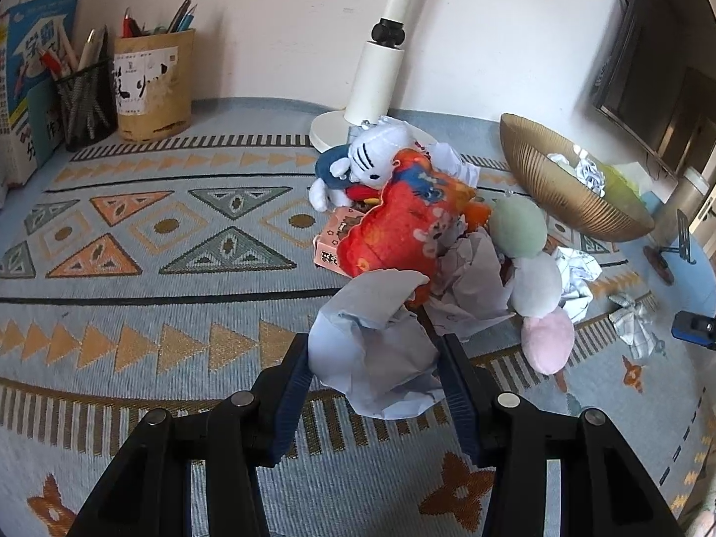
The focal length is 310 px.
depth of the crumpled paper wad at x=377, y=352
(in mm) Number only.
99
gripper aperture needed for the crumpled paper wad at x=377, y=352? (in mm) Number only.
44
